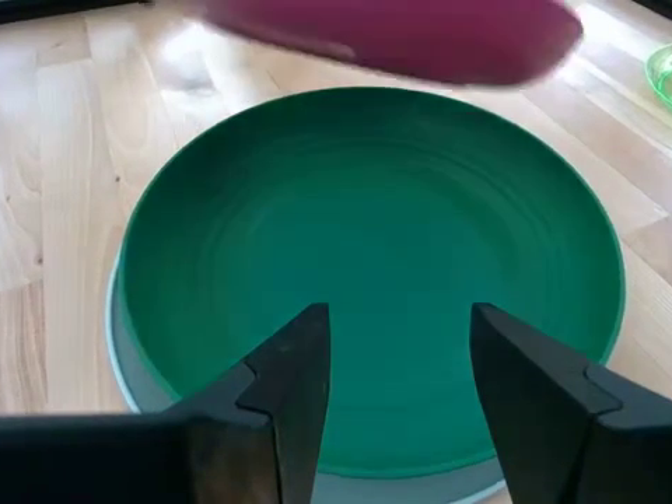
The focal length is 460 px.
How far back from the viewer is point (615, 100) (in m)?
0.350

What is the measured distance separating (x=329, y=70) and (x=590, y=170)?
8.93 inches

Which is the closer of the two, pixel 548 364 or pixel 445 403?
pixel 548 364

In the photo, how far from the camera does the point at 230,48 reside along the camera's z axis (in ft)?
1.417

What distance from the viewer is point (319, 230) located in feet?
0.868

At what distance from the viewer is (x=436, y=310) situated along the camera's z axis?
0.760 feet

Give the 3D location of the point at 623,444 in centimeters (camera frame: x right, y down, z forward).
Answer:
(3.6, 2.4, 5.5)

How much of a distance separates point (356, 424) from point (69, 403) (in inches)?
5.57

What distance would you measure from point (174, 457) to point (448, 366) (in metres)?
0.188

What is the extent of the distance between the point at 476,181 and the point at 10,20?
507 mm

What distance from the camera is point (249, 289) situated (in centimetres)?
24.0

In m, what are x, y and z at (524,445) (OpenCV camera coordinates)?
(0.034, 0.035, 0.081)

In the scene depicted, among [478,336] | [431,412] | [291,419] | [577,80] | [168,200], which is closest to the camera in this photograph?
[291,419]

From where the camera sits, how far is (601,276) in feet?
0.679

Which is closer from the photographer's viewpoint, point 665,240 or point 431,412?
point 431,412

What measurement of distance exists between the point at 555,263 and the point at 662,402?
182 millimetres

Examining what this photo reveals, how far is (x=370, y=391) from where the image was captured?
7.93 inches

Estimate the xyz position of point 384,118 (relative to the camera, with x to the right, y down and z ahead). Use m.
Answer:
(0.032, -0.088, 0.300)

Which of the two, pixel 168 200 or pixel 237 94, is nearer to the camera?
pixel 168 200

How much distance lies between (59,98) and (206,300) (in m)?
0.281

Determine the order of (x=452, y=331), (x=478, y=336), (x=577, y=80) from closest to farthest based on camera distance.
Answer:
(x=478, y=336) → (x=452, y=331) → (x=577, y=80)

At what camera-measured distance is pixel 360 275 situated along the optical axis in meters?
0.246

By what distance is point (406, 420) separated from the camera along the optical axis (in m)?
0.189
